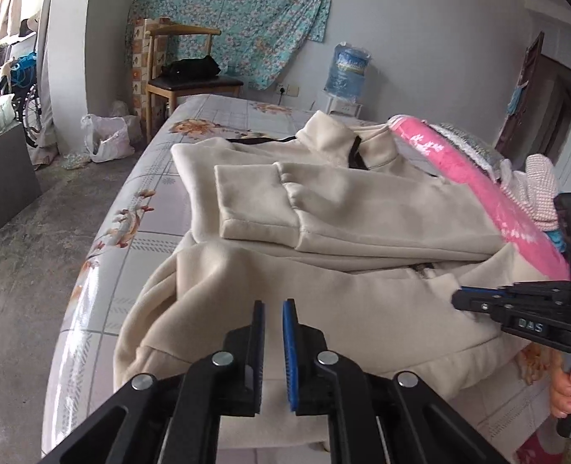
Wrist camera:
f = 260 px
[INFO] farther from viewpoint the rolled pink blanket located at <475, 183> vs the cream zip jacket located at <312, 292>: The rolled pink blanket.
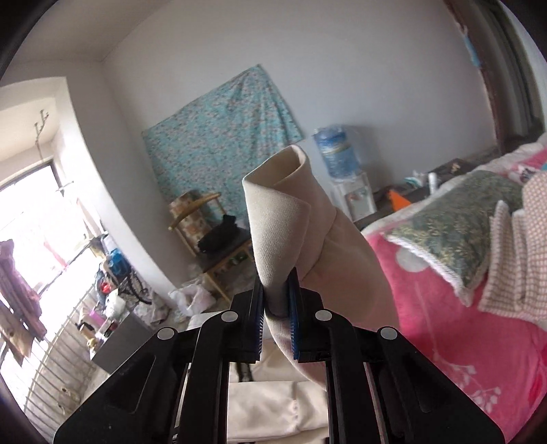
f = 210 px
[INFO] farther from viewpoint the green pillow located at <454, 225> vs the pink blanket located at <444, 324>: The green pillow.
